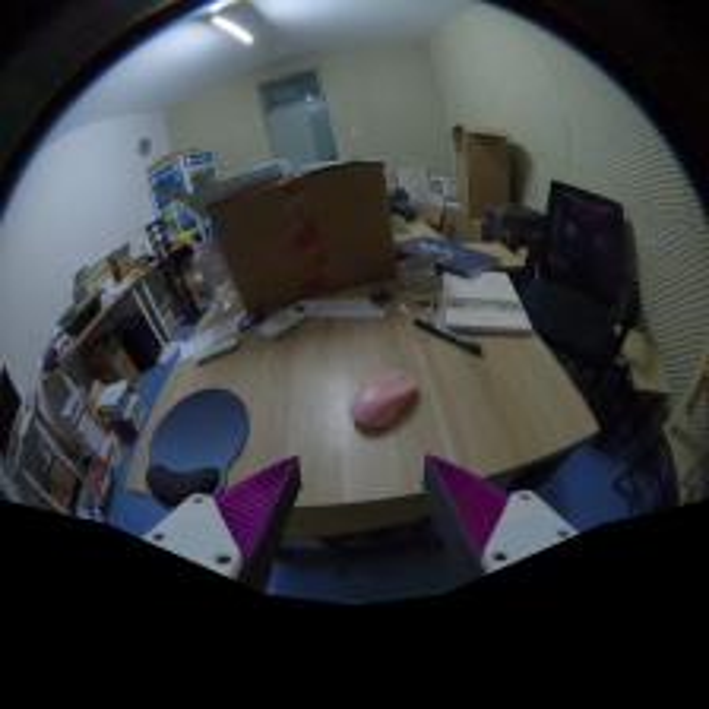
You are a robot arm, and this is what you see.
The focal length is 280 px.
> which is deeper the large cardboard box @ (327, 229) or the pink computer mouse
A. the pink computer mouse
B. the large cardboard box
B
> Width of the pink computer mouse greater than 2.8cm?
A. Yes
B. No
A
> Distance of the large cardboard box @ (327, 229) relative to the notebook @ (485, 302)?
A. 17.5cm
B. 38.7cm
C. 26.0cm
B
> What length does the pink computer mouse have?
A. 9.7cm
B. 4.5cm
A
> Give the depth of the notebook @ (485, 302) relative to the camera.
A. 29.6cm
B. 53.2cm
B
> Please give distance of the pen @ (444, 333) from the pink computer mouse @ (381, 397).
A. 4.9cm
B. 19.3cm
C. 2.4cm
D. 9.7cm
B
